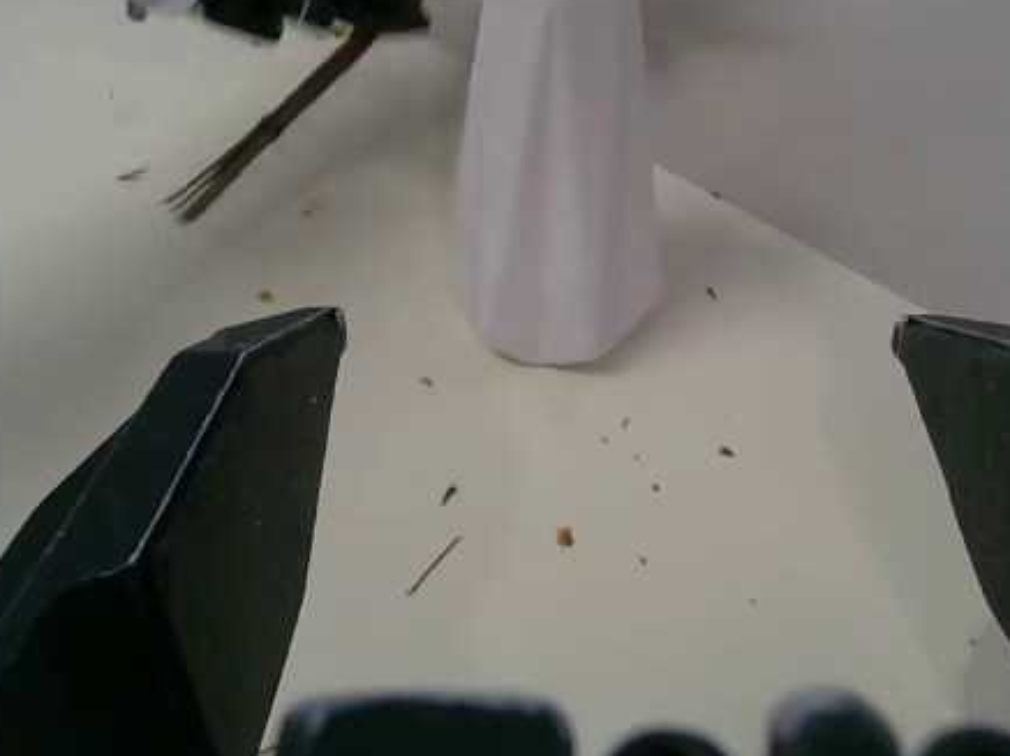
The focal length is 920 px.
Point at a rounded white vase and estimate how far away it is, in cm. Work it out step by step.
Position in the image: (553, 225)
Opposite edges: (463, 144), (648, 144)
Size in the image = 648 - 463 = 185 px
Physical size ≈ 6.1 cm
Depth = focal length * physical size / size in the image = 920 * 6.1 / 185 = 30.3 cm
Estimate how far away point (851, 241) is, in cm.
40.1
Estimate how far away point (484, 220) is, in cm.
31.0
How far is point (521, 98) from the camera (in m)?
0.277
